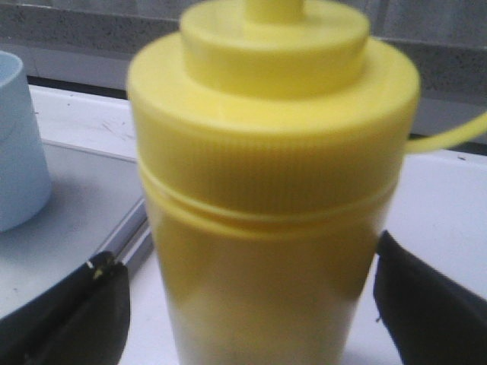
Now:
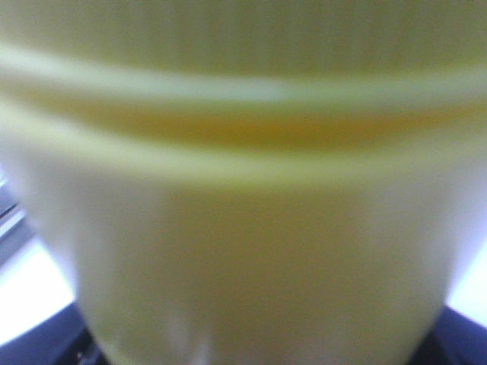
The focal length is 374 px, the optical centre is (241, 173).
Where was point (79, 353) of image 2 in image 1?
on the gripper
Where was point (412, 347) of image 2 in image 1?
on the gripper
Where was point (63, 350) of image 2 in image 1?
on the gripper
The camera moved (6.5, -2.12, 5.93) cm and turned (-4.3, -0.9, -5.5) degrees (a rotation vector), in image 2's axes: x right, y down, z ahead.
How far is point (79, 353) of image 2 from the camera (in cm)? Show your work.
Match in image 1: it moves with the camera, so can't triangulate
Depth by eye ≈ 6.3 cm
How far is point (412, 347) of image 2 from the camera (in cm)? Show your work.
Match in image 1: it moves with the camera, so can't triangulate
Depth by eye ≈ 6.6 cm
